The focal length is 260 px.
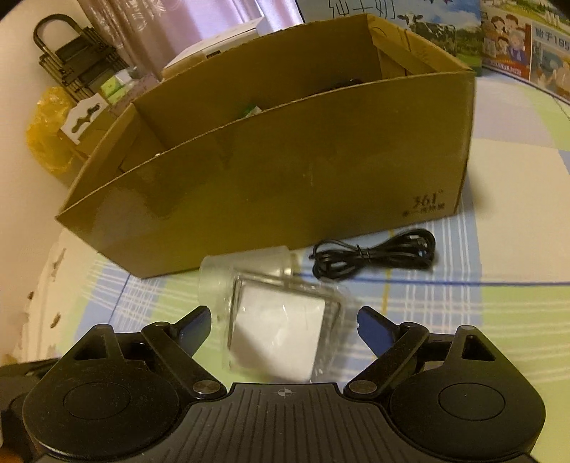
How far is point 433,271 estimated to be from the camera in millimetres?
176

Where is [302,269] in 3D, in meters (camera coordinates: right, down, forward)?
(0.014, 0.019, 0.216)

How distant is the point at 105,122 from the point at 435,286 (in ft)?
3.958

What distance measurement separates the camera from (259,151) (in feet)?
0.451

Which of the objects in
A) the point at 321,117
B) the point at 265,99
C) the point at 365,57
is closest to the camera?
the point at 321,117

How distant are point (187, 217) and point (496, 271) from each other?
236 mm

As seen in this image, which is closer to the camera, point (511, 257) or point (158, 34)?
point (511, 257)

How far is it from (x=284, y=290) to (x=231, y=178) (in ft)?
0.246

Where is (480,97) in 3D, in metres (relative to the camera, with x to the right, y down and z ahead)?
(0.274, -0.208, 0.252)

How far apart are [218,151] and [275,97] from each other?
0.726 feet

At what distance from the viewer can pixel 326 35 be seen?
0.231m

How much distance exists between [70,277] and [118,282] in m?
0.932

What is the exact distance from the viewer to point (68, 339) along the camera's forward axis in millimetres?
269

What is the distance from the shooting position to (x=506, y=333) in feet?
0.425

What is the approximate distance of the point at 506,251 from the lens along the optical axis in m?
0.157

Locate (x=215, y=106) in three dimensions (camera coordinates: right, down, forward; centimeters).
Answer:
(-9.2, -18.6, 31.2)

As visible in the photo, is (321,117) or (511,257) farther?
(511,257)

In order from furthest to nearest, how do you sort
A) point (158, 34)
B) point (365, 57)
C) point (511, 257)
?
point (158, 34), point (365, 57), point (511, 257)

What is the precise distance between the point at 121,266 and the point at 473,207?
0.350m

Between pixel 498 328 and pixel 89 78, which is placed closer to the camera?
pixel 498 328

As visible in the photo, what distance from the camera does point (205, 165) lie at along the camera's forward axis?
0.144m

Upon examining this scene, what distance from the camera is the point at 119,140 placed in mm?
262

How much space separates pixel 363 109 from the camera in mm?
116
